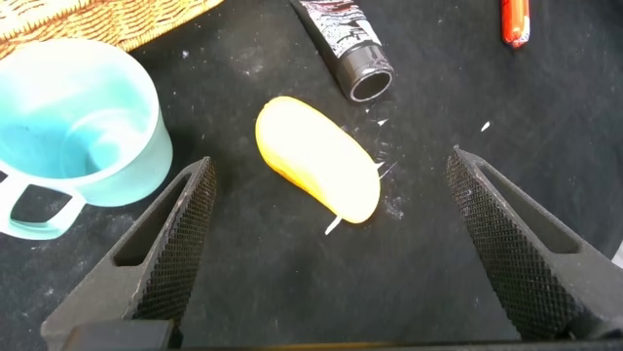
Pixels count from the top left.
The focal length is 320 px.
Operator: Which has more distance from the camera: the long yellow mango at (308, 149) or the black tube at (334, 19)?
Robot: The black tube.
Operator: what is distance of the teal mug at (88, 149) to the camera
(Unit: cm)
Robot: 23.6 cm.
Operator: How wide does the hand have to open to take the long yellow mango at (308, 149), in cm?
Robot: 5.6 cm.
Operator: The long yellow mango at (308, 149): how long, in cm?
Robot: 11.5 cm.
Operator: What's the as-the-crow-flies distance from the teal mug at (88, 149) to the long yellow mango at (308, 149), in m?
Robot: 0.166 m.
